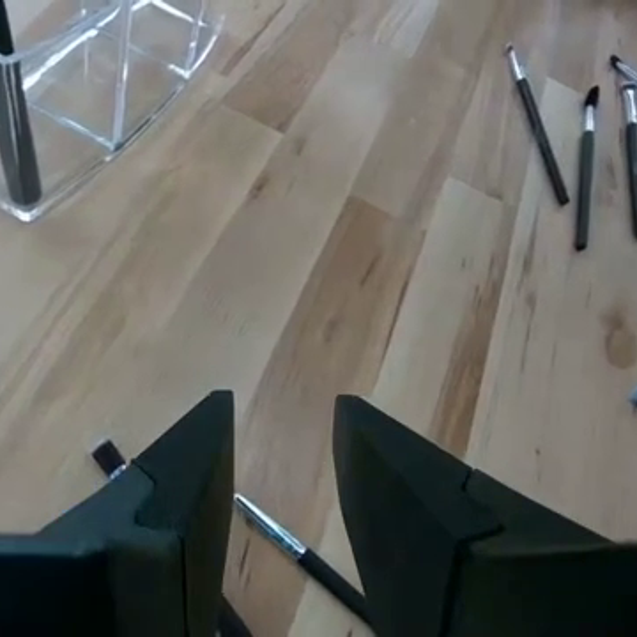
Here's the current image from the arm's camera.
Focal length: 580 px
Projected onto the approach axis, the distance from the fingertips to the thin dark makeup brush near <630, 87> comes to 34.1 cm.
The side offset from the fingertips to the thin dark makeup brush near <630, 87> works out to 26.5 cm to the right.
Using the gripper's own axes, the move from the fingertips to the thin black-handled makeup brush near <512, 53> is 17.4 cm to the right, 9.7 cm up and 33.7 cm forward.
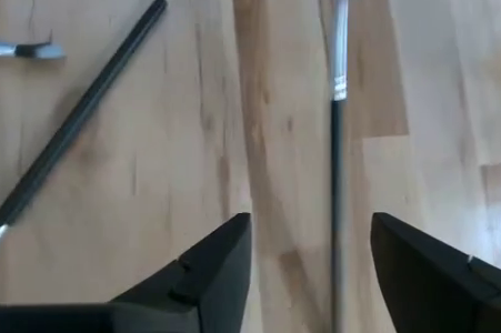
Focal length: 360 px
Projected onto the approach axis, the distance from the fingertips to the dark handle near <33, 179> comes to 2.0 cm.
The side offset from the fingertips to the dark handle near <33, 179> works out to 9.8 cm to the left.
